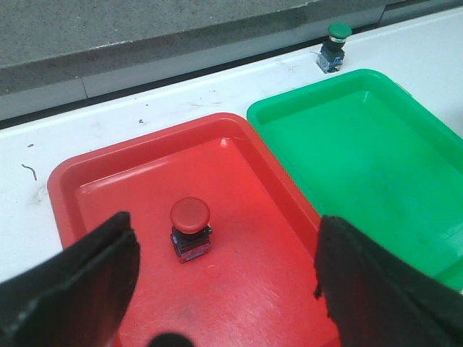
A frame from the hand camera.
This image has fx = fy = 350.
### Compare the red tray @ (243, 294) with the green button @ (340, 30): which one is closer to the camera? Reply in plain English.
The red tray is the nearer one.

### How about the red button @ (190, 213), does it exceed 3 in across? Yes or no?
No

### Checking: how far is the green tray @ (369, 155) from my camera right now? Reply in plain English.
That's 20 in.

